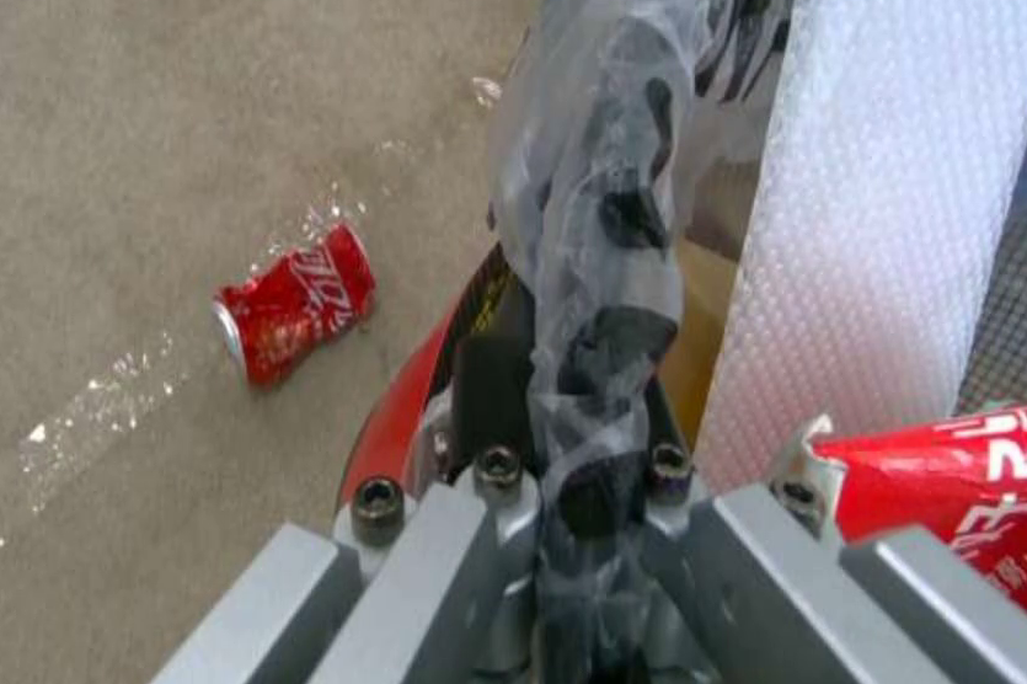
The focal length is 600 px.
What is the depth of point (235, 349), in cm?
45.0
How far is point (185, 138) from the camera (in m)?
0.55
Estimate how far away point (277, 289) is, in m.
0.48
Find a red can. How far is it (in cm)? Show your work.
Pixel: (295, 303)
Edge pixels: (230, 346), (369, 269)
Apparent size = √((369 - 230)² + (346 - 269)²) = 159 px
True size ≈ 11.9 cm
Depth = focal length × true size / apparent size = 600 × 11.9 / 159 = 44.9 cm
